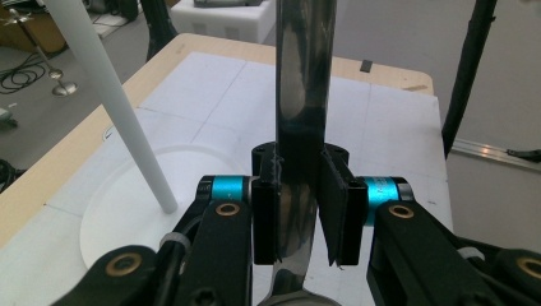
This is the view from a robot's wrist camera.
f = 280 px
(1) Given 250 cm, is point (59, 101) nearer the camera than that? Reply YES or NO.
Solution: YES.
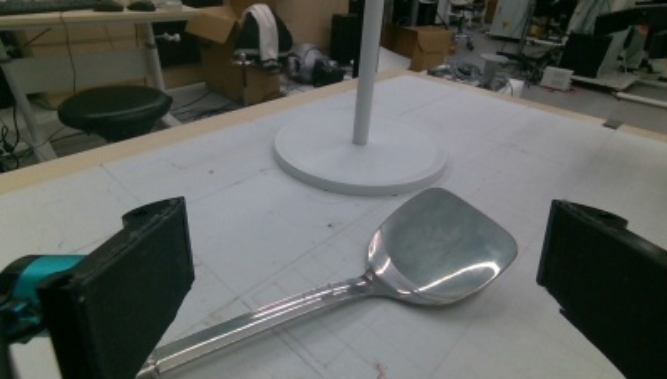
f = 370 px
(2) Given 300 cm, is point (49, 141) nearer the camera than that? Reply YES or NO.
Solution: YES.
